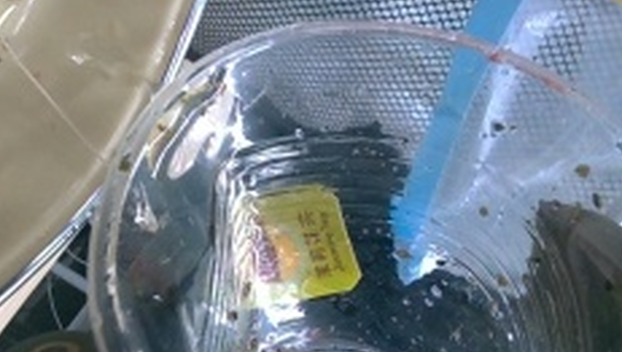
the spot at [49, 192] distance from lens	11.8 centimetres
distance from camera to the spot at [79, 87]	12.0 centimetres
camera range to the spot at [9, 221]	11.3 centimetres
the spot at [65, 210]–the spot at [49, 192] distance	0.5 centimetres
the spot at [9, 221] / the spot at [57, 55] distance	3.4 centimetres
